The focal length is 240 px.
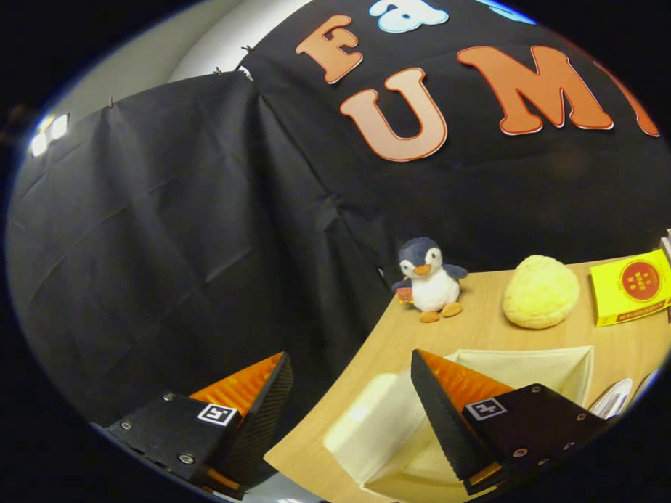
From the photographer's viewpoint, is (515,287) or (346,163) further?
(346,163)

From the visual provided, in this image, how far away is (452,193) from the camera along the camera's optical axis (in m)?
0.624

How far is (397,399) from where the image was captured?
1.197 feet

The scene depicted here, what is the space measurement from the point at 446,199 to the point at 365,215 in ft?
1.089

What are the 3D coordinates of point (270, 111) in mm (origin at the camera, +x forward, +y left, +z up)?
(808, 281, 674)

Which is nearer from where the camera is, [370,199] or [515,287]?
[515,287]

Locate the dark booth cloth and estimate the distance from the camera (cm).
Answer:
(166, 242), 62.7 cm

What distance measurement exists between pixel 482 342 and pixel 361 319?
683 millimetres

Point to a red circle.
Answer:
(635, 285)

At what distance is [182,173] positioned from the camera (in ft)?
2.189

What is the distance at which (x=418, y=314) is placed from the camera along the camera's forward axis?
1.969ft

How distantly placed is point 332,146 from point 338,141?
0.032m

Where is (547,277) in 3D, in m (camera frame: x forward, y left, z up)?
(0.304, -0.386, -0.051)

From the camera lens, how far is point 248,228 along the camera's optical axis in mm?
791

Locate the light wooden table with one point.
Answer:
(624, 347)

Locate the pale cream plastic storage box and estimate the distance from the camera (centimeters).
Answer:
(515,369), 20.4 centimeters

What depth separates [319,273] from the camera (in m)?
0.954

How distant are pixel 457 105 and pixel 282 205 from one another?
707 mm

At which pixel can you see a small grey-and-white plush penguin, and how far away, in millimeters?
[429, 278], 511 millimeters

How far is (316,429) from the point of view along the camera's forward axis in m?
0.360

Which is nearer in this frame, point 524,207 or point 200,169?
point 524,207

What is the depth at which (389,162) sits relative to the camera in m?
0.692
